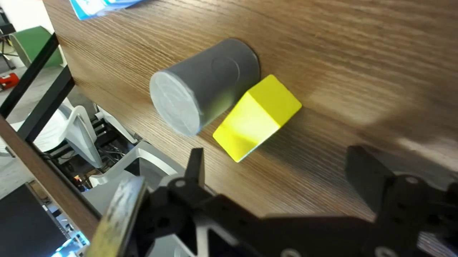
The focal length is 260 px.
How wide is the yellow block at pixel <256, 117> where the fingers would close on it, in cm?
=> 2.9 cm
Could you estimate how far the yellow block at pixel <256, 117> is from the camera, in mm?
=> 160 mm
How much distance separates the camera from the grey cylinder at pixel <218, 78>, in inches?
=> 5.9 in
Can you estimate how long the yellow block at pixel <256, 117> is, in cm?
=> 6.2 cm
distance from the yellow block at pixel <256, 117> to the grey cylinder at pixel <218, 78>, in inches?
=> 1.3 in
